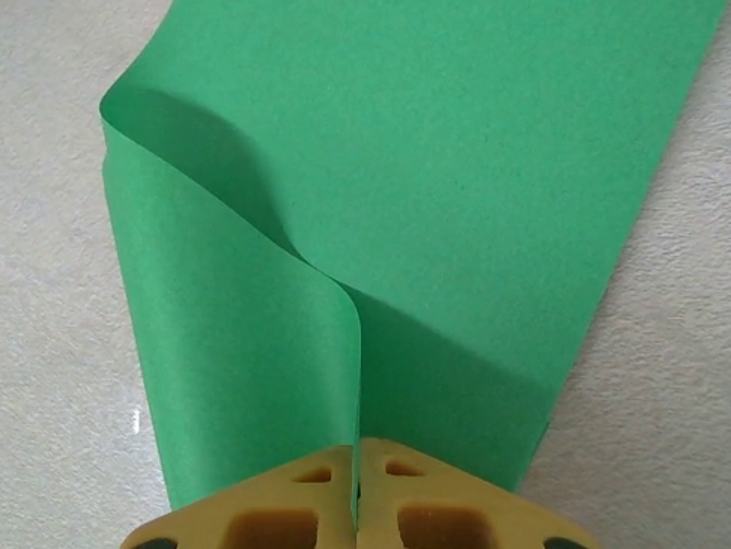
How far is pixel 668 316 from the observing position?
8.5 cm

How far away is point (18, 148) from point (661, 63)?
13.0 cm

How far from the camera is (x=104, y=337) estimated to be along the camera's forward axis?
0.387ft

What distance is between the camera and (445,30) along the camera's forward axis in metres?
0.097

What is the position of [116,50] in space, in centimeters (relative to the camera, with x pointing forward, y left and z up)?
(12.4, 5.3, 4.8)

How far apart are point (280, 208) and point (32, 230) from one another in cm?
6.2

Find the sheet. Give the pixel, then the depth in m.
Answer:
(483, 127), 0.094 m

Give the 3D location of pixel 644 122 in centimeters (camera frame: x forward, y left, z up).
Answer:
(8.7, -4.1, 2.2)

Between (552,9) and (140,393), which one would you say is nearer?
(552,9)

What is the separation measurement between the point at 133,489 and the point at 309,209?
0.206 ft

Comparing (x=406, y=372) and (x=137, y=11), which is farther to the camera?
(x=137, y=11)

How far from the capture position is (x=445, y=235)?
0.094 meters

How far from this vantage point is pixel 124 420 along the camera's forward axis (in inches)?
4.50

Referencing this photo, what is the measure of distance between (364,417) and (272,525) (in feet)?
0.087

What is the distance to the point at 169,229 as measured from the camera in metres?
0.107

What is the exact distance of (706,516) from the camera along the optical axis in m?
0.081

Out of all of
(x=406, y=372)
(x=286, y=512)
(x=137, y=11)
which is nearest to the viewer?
(x=286, y=512)

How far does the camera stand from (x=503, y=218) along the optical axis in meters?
0.091
